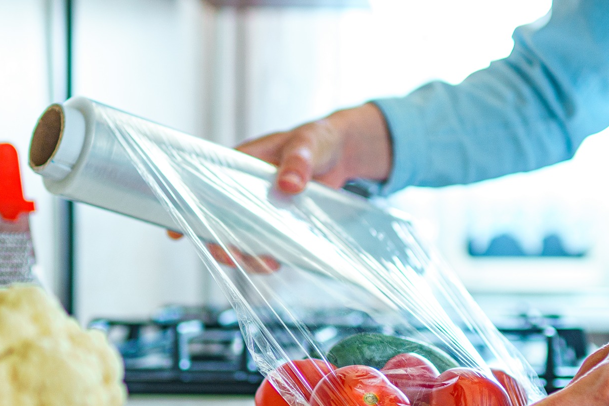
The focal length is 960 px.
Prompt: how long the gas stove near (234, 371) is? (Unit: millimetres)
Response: 592

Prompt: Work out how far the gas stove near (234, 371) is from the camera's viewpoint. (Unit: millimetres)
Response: 1118

